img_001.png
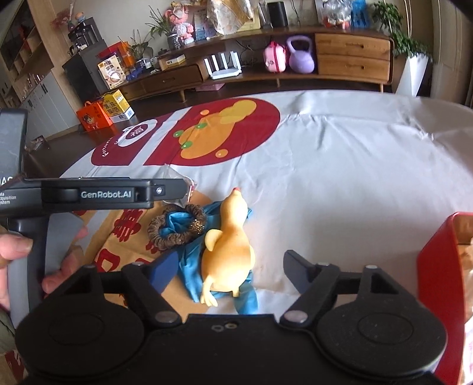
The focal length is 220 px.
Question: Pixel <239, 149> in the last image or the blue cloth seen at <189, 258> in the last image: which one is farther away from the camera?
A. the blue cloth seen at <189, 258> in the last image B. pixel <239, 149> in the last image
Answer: B

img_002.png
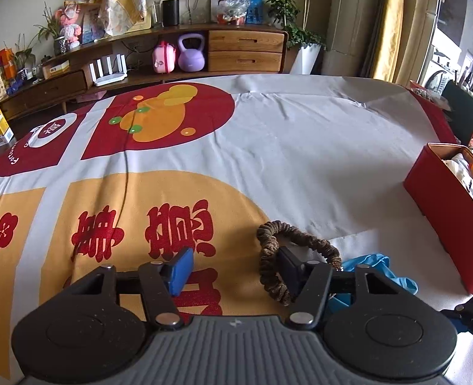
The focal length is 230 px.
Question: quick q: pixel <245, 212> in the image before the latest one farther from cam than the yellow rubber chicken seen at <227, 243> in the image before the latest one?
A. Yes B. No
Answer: A

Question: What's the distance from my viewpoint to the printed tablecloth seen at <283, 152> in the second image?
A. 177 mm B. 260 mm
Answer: B

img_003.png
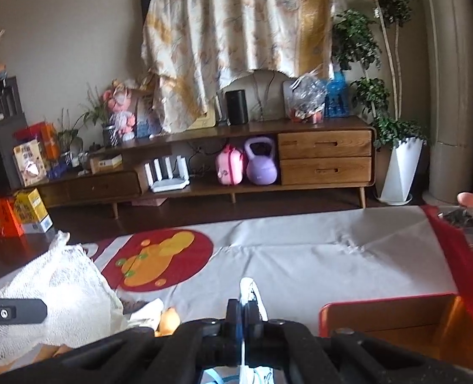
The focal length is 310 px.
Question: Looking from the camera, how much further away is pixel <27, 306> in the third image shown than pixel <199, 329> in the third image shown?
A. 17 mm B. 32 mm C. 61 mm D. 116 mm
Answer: C

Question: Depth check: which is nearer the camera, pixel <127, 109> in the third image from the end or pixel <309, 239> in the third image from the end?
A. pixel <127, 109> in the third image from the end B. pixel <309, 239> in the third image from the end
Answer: B

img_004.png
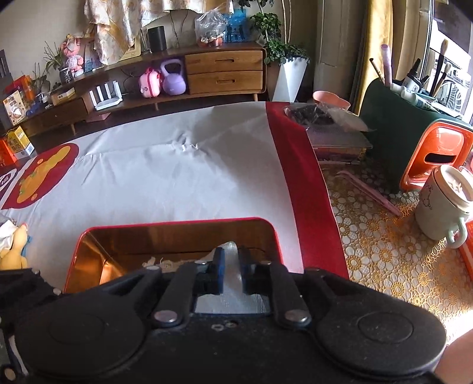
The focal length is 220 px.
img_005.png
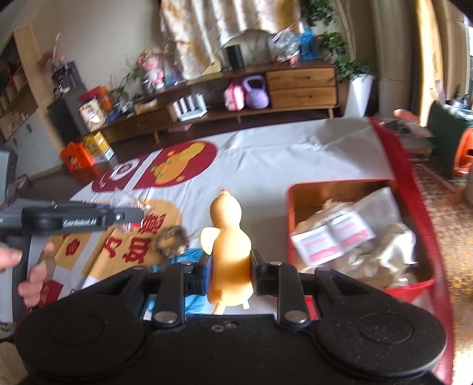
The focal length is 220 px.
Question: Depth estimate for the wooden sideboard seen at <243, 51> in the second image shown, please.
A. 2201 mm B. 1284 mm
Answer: B

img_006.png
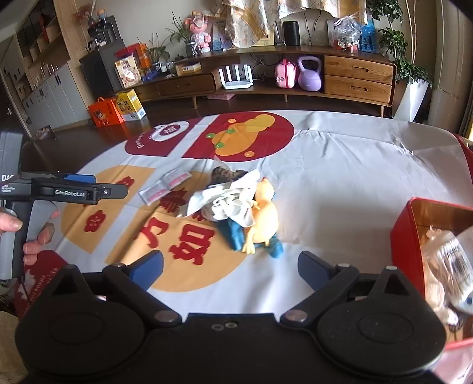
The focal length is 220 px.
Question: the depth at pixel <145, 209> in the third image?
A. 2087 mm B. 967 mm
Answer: A

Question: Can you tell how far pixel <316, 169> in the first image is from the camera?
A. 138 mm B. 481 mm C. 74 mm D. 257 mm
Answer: D

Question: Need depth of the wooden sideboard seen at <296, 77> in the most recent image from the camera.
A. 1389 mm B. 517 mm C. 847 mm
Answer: A

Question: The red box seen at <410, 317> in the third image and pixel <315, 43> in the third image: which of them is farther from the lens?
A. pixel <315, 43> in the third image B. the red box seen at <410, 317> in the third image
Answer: A

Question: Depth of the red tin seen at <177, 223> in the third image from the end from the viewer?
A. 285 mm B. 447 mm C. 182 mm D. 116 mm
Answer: C

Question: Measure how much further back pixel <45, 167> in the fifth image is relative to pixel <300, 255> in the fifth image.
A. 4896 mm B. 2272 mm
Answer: B

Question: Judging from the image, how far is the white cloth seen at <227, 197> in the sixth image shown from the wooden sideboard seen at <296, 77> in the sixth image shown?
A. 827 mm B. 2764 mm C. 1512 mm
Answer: C

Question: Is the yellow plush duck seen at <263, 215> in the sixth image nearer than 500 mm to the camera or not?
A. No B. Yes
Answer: B

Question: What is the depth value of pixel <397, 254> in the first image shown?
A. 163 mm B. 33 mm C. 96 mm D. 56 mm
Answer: A

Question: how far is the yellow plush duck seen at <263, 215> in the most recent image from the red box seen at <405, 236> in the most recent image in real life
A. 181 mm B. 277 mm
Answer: A

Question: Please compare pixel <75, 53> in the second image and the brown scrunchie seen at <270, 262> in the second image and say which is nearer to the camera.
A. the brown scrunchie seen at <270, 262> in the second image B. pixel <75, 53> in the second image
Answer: A

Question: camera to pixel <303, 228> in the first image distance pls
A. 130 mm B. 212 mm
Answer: B

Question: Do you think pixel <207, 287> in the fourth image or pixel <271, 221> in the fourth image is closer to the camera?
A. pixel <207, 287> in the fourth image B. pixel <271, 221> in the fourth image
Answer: A

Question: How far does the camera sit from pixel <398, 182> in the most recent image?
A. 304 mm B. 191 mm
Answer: A

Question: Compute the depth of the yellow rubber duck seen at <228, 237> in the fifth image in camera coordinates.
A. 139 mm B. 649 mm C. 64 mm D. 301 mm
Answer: A

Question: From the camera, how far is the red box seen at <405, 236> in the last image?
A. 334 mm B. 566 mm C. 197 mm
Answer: C

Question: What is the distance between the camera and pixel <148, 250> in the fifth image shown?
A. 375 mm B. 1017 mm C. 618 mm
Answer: A

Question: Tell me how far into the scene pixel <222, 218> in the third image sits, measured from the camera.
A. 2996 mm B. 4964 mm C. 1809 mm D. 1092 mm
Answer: C

